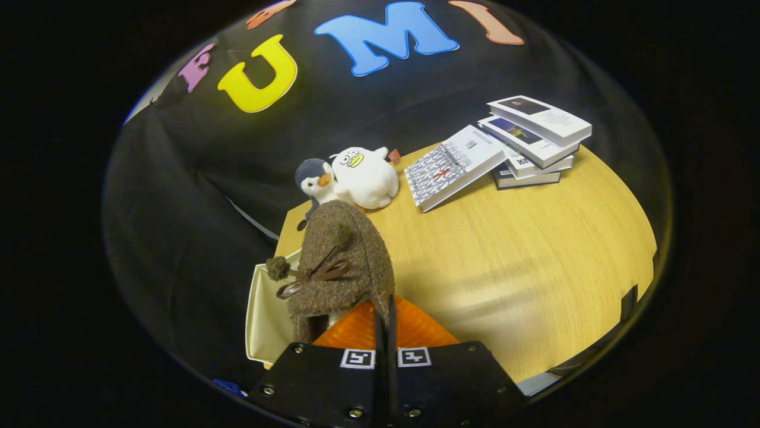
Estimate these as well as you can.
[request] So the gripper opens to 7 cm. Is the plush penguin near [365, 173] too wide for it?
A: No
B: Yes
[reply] B
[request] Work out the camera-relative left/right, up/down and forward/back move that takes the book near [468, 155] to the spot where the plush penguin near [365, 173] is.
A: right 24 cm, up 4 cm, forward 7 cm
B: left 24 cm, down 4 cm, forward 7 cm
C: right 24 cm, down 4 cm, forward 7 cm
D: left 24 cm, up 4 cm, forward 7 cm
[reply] B
